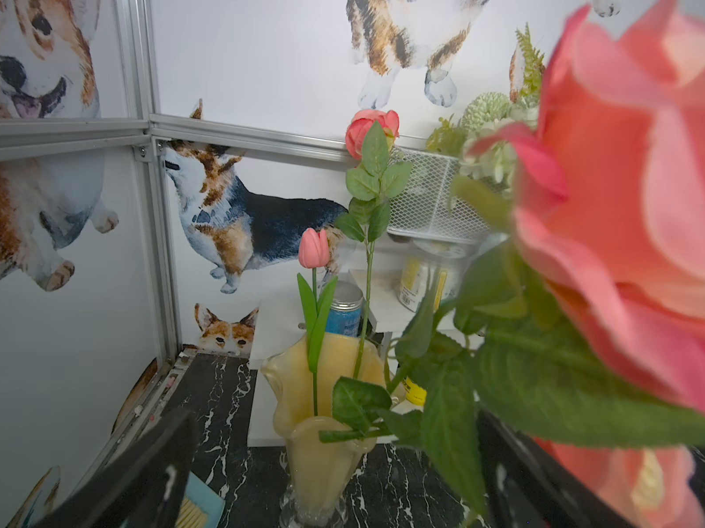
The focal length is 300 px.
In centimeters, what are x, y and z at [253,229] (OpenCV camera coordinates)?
(-19.0, -6.1, 54.9)

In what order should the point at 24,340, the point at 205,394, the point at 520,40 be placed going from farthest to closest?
the point at 205,394 → the point at 520,40 → the point at 24,340

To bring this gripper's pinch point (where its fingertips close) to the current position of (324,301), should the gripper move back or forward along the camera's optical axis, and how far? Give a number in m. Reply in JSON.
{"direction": "forward", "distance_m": 0.256}

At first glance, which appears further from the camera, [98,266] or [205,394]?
[205,394]

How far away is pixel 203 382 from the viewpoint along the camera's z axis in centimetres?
55.0

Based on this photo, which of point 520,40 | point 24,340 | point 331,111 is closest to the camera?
point 24,340

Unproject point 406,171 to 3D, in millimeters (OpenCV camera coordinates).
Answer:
(67, -111, 379)

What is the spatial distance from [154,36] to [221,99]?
119 mm

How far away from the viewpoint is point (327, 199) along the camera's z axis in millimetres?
535

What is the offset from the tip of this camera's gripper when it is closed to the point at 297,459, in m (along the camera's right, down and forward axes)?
(-0.050, 0.132, 0.196)

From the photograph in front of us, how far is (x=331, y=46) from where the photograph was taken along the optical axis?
17.38 inches

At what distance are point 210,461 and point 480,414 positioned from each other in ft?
1.57

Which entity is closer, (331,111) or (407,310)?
(407,310)

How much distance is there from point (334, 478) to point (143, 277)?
45.2cm

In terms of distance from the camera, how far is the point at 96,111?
0.37 metres

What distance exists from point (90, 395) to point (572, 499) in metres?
0.57

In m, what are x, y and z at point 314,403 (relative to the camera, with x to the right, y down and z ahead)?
(-0.047, 0.157, 0.357)

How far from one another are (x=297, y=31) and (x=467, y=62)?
264mm

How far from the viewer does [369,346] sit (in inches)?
14.02

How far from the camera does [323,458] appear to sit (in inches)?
11.19

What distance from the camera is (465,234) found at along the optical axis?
0.42 meters

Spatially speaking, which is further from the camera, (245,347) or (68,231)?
(245,347)

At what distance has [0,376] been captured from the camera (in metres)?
0.28

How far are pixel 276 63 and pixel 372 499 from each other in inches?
24.42

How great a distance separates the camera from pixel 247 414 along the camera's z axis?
1.670 ft

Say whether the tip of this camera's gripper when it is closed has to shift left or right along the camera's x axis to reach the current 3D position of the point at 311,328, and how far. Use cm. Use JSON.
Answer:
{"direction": "left", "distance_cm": 4.5}

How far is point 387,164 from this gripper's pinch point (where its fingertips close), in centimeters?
33.1
